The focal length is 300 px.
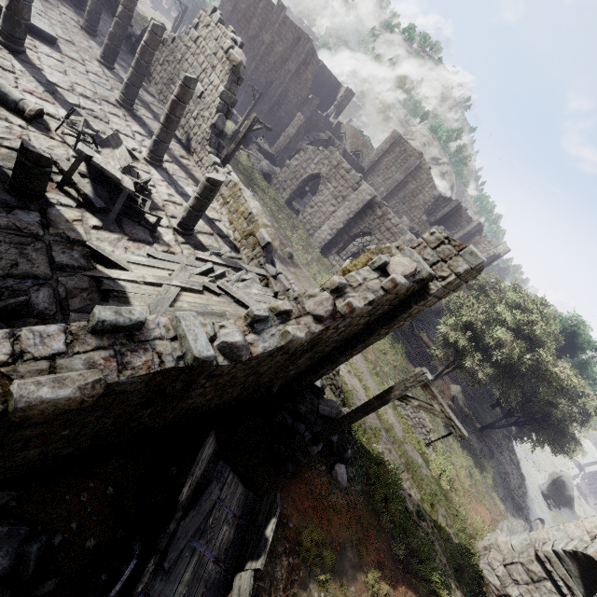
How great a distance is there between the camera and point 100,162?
25.2ft

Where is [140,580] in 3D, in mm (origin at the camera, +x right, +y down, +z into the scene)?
(-2110, 3766, 3984)

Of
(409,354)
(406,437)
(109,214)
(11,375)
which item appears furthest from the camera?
(409,354)

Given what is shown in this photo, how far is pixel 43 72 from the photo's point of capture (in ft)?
32.8

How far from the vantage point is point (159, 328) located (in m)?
4.00

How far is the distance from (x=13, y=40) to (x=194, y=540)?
48.7ft

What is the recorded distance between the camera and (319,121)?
43969mm

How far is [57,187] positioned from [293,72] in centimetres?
4220

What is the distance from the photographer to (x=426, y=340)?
32.9 m

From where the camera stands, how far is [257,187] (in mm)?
23609

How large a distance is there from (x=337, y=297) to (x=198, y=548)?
16.4ft

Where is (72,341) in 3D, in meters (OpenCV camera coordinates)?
(-2.50, 0.48, 3.29)

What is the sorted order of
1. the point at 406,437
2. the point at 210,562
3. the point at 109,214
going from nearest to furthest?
the point at 210,562 < the point at 109,214 < the point at 406,437

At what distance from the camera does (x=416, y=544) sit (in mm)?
9703

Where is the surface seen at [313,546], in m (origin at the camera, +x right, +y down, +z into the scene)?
(0.38, 6.04, 7.28)

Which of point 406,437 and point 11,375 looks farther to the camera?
point 406,437

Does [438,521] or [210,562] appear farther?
[438,521]

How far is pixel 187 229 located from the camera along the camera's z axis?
9.55 meters

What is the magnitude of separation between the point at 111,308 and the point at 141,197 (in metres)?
6.25

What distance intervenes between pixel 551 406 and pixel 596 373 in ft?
40.2

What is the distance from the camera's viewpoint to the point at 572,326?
30125 mm

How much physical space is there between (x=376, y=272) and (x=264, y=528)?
546 centimetres

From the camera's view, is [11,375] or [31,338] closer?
[11,375]
